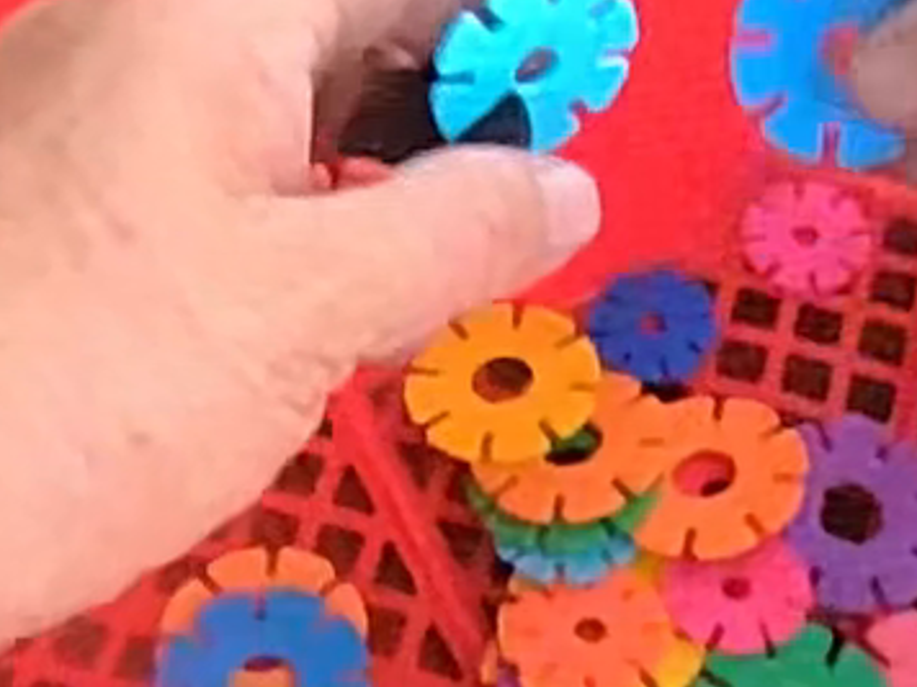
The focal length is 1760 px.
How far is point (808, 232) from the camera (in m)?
0.423
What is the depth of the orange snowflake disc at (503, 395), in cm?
40.4
